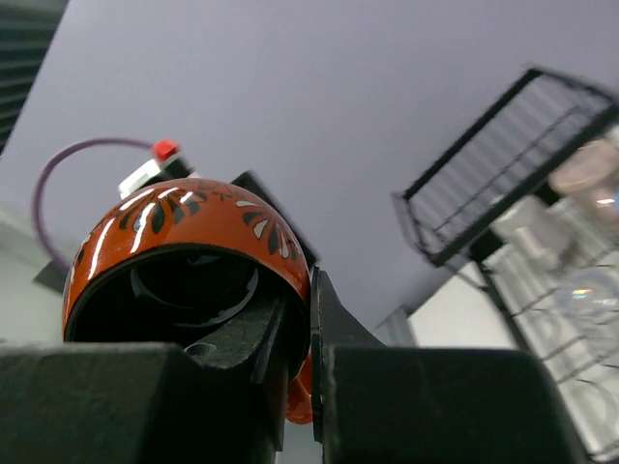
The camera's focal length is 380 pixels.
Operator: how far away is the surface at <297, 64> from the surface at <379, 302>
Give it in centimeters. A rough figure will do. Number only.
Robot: 56
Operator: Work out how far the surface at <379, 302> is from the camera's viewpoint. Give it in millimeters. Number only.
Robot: 910
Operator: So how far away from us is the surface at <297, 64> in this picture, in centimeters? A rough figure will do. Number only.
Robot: 66
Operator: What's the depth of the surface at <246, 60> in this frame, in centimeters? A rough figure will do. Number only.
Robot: 66
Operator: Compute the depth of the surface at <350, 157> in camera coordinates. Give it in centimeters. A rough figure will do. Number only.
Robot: 74
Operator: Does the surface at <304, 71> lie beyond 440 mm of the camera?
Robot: Yes
